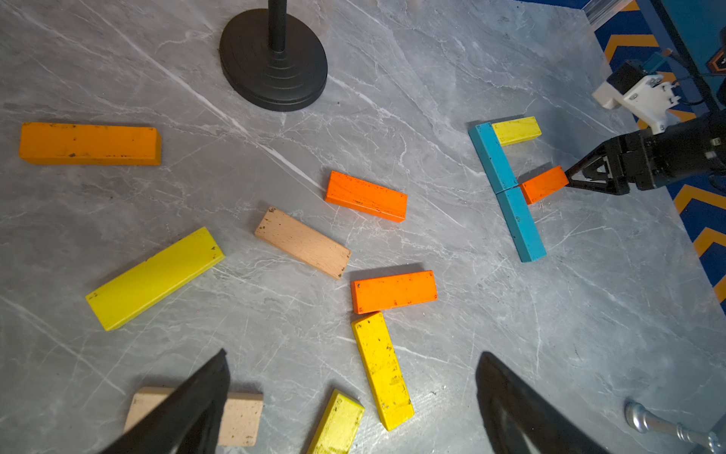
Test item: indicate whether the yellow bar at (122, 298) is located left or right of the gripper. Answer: left
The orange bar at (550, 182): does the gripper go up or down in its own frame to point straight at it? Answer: down
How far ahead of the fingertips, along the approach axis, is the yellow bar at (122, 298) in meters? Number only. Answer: 0.083
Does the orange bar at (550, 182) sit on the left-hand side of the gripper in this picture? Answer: no
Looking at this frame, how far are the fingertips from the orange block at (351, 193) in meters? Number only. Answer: 0.187
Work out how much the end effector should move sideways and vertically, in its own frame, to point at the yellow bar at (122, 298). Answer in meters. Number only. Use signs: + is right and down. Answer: (-0.173, 0.045)
